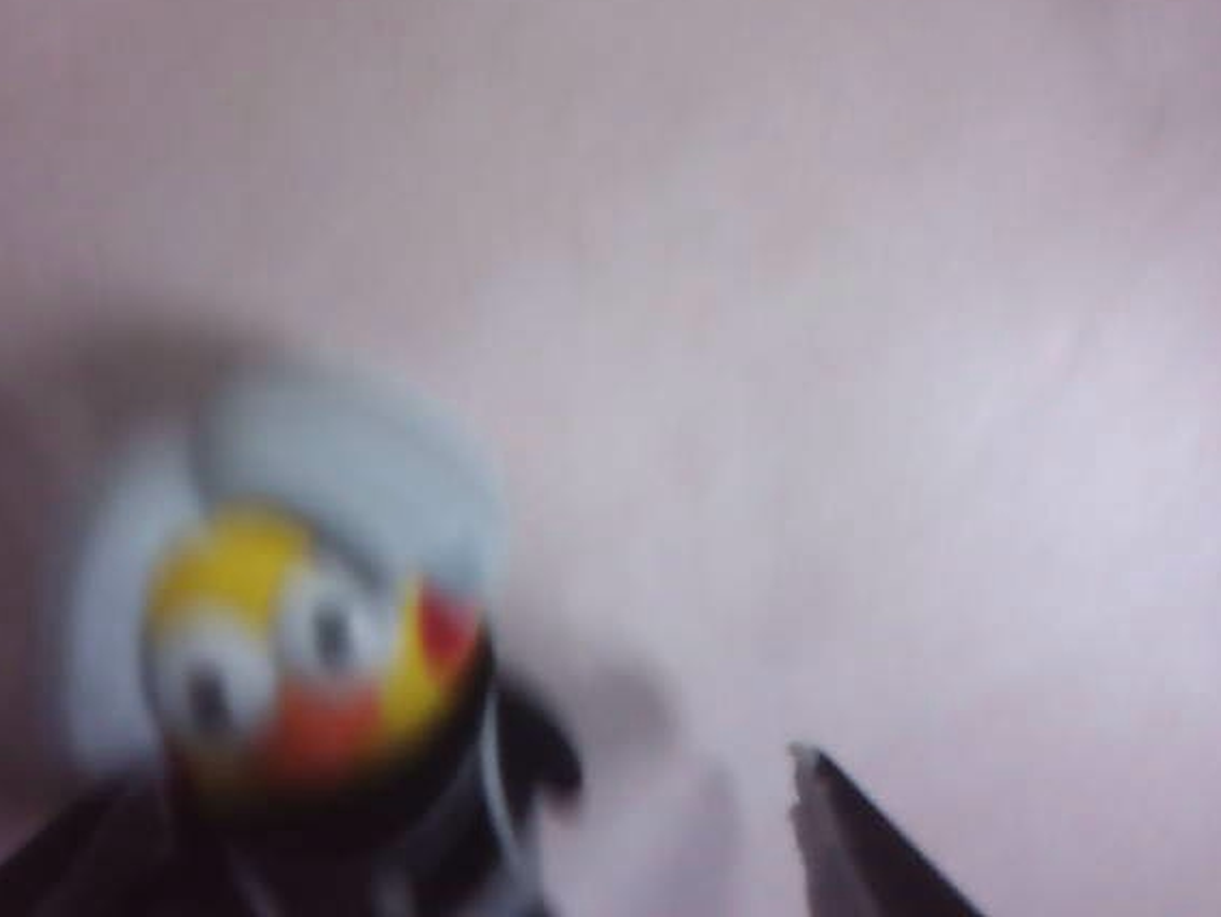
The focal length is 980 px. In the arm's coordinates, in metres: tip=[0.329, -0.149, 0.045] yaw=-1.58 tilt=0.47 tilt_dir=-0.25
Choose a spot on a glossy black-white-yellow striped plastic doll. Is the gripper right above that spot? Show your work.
Glossy black-white-yellow striped plastic doll: pixel (294, 667)
Where the gripper would land: (462, 737)
Gap right in the picture ≈ -0.014 m
Gap up in the picture ≈ 0.016 m
Picture right, in the arm's axes = (cos(yaw), sin(yaw)) = (cos(-1.58), sin(-1.58)) = (-0.009, -1.000)
Picture up, in the arm's axes = (-sin(yaw), cos(yaw)) = (1.000, -0.009)
Move = gap right × picture right + gap up × picture up = -0.014 × (-0.009, -1.000) + 0.016 × (1.000, -0.009) = (0.016, 0.014) m
Target = tip + move = (0.329, -0.149) + (0.016, 0.014) = (0.345, -0.135) m
Length of the move = √(0.016² + 0.014²) = 0.021 m
Lined up (within 0.02 m)? 0.021 ≥ 0.02, so no
